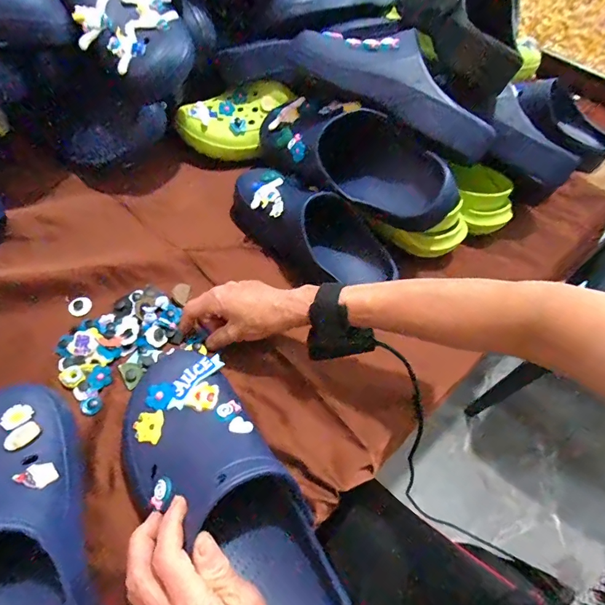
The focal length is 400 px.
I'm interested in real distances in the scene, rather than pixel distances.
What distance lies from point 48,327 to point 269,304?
26.9 cm

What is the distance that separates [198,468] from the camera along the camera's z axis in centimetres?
32.7

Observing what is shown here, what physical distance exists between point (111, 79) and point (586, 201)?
70.8 centimetres

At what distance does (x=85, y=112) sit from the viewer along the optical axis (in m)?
0.528

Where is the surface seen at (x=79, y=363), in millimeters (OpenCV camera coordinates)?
(-242, 66, 432)

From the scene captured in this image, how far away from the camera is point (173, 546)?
0.269 meters

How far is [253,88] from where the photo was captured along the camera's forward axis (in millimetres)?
612

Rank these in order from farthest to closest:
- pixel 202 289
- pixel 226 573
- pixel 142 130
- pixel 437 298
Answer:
1. pixel 142 130
2. pixel 202 289
3. pixel 437 298
4. pixel 226 573

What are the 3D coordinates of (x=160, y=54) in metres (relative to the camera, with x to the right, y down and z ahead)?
(-0.171, -0.299, 0.480)

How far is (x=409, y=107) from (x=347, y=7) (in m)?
0.306

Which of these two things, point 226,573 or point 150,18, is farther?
point 150,18

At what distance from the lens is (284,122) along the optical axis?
1.832 feet

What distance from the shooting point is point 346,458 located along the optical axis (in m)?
0.401

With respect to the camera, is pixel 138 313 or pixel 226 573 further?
pixel 138 313

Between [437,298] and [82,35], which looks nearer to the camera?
[437,298]

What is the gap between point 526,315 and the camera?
11.64 inches

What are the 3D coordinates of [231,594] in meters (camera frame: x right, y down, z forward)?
(-0.047, 0.195, 0.266)

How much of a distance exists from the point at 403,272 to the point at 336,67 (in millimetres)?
290

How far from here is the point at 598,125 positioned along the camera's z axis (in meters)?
0.751

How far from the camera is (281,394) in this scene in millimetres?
429

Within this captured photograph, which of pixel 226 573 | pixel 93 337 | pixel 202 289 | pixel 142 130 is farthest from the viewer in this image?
pixel 142 130

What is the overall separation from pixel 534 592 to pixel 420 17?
74.8cm

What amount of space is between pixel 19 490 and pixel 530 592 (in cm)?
55.3
